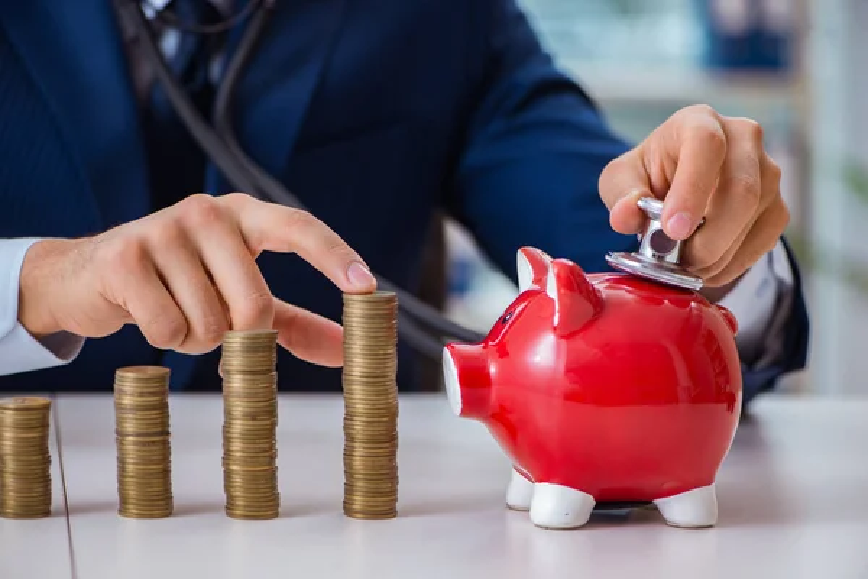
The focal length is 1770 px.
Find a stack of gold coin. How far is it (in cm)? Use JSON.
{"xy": [369, 404], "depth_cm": 80.3}
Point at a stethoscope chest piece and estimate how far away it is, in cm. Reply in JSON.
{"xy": [656, 254], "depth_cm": 83.1}
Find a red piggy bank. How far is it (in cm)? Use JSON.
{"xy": [602, 392], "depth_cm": 78.1}
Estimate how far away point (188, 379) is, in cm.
124.5
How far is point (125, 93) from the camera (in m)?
1.187
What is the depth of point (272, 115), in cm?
122.7
